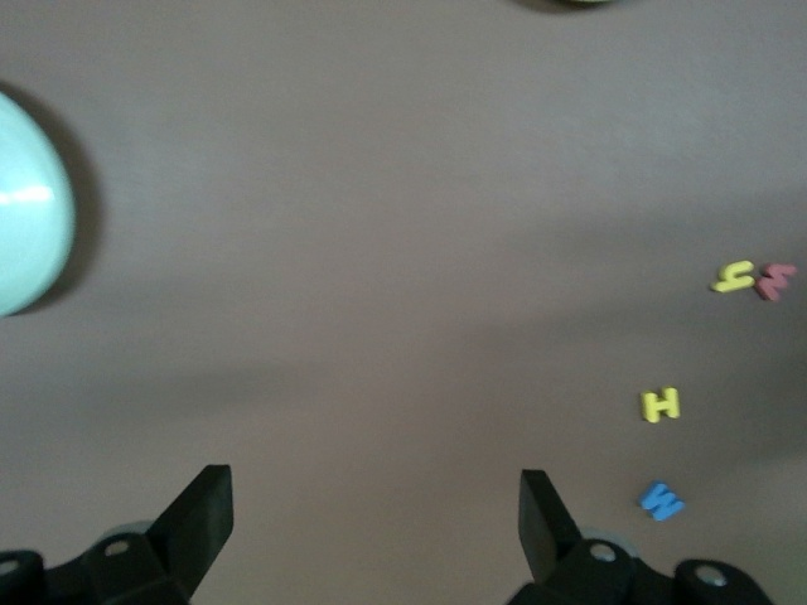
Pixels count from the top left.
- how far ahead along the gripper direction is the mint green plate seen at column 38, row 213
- Roughly 0.248 m
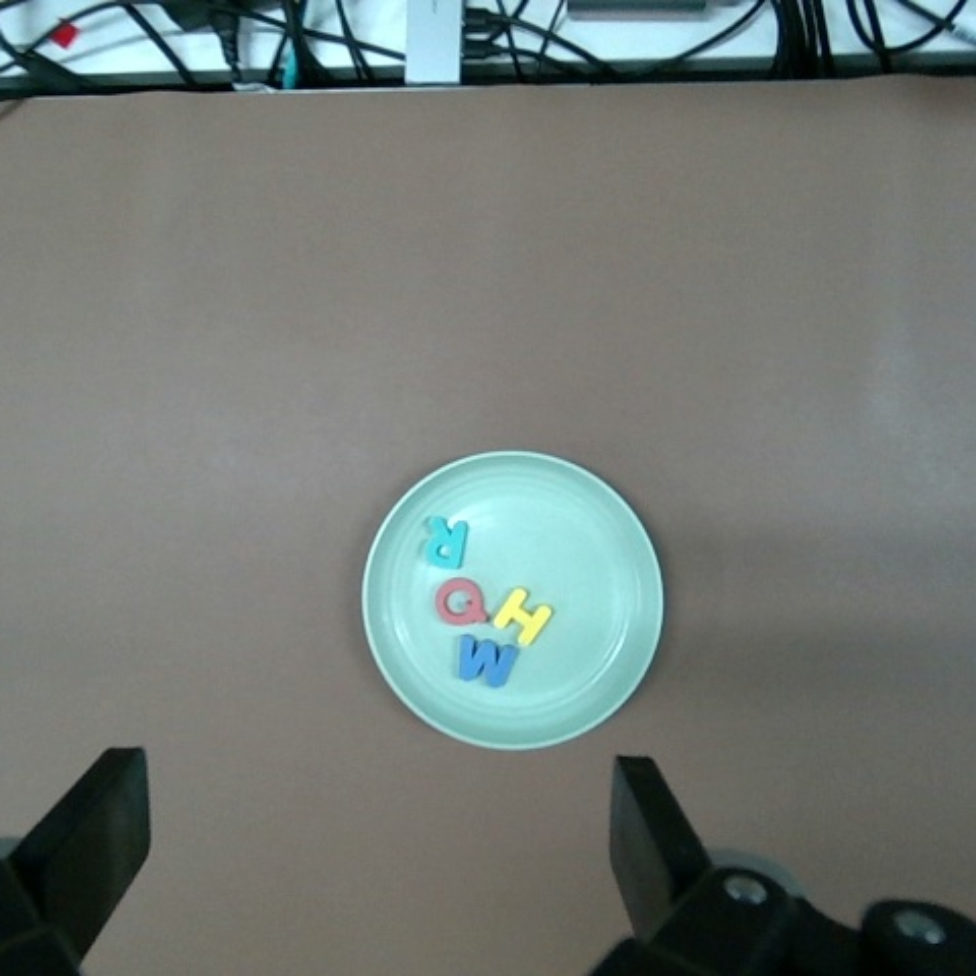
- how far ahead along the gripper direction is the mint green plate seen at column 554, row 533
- Roughly 0.379 m
